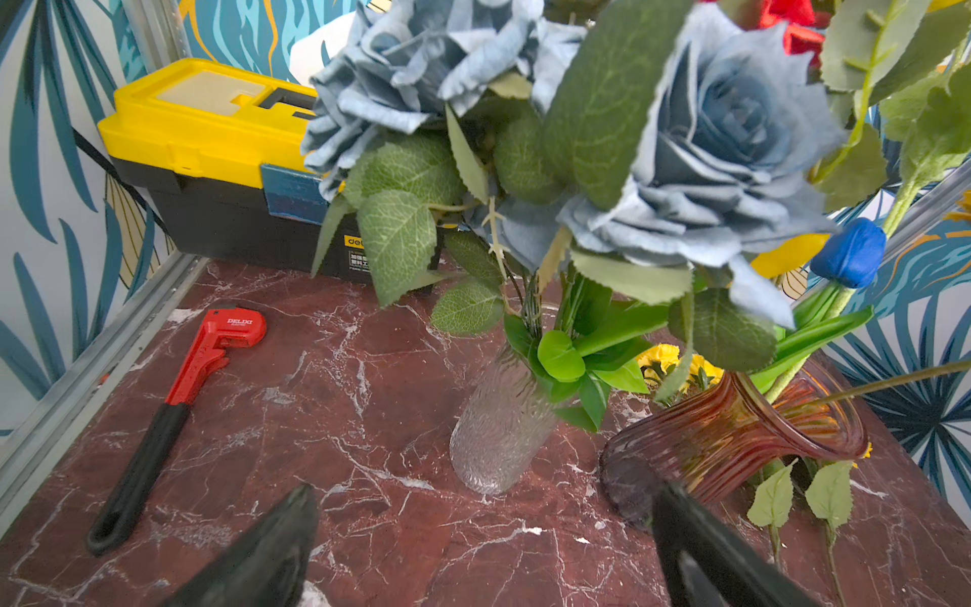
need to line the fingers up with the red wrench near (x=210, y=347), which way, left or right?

left

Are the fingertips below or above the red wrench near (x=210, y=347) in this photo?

below

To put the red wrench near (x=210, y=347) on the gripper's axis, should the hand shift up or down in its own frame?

down

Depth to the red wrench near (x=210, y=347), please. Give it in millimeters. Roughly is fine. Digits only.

356

